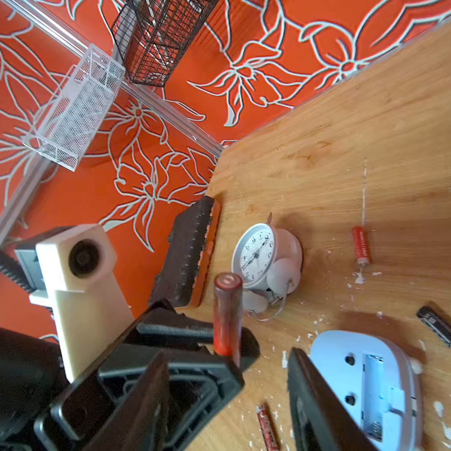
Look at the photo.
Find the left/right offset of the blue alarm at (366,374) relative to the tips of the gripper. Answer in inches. right 4.7 in
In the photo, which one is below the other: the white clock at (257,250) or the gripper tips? the gripper tips
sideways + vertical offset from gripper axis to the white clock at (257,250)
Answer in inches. right 1.5 in, down 5.2 in
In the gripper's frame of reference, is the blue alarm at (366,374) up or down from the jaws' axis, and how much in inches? down 5.0 in
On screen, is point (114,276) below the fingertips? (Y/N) N
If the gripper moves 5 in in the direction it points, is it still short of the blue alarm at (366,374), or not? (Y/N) N
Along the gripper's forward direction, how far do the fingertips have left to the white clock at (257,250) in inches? 10.9 in
